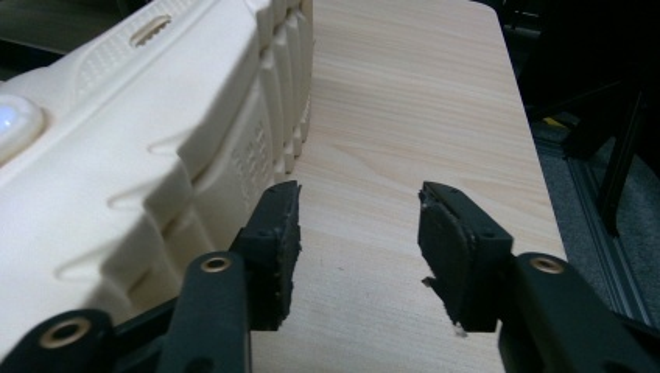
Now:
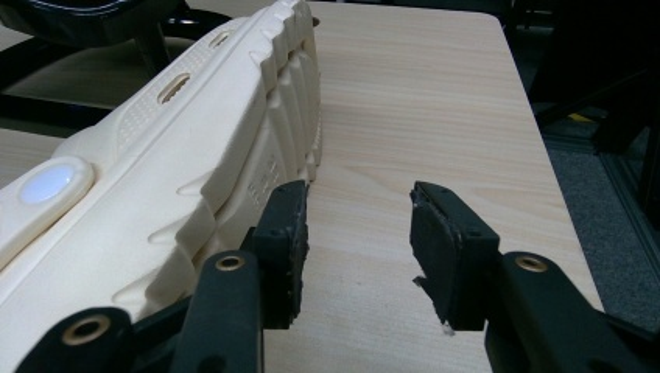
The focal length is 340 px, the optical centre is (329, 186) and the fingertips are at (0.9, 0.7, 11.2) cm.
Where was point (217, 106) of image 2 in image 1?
[202, 55]
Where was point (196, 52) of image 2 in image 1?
out of view
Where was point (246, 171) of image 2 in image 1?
[231, 135]
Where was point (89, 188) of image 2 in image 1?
[37, 136]
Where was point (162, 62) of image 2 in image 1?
[137, 4]
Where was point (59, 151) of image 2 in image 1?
[3, 90]
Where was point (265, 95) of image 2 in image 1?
[258, 51]
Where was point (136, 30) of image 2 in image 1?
out of view
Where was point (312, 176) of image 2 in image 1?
[297, 151]
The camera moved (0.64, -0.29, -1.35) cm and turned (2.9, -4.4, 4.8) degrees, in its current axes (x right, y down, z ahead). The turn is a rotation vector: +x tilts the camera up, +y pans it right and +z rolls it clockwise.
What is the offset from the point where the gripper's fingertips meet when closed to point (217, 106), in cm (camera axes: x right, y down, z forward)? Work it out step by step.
Match in image 1: (202, 55)
Lens distortion: small
Corrected for the turn = (202, 55) rotated by (-2.9, 4.4, -4.8) degrees = (224, 87)
Disparity in y = 87 - 106 = -19 px
Pixels from centre = 87 - 186 = -99 px
Depth = (focal length × move down - pixels from centre × move ahead) / disparity = (340 × (-0.29) - (-99) × (-1.35)) / (-19) = (-98.6 - 133.65) / (-19) = -232.25 / (-19) = 12.2 cm
Right of the camera = (x - centre x) × depth / focal length = (217 - 329) × 12.2 / 340 = -4.0 cm
Down from the camera = (y - centre y) × depth / focal length = (106 - 186) × 12.2 / 340 = -2.9 cm
From the fingertips = (right, down, depth) - fingertips = (-4.0, -2.9, 12.2) - (0.9, 0.7, 11.2) = (-4.9, -3.6, 1.0) cm
Is that point where the fingertips would close? no
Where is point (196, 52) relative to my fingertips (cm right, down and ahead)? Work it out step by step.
Match in image 1: out of view, so can't triangulate
Depth ≈ 15.2 cm
Right of the camera = (x - centre x) × depth / focal length = (196 - 329) × 15.2 / 340 = -5.9 cm
Down from the camera = (y - centre y) × depth / focal length = (52 - 186) × 15.2 / 340 = -6.0 cm
From the fingertips = (right, down, depth) - fingertips = (-5.9, -6.0, 15.2) - (0.9, 0.7, 11.2) = (-6.8, -6.7, 4.0) cm
Is that point where the fingertips would close? no
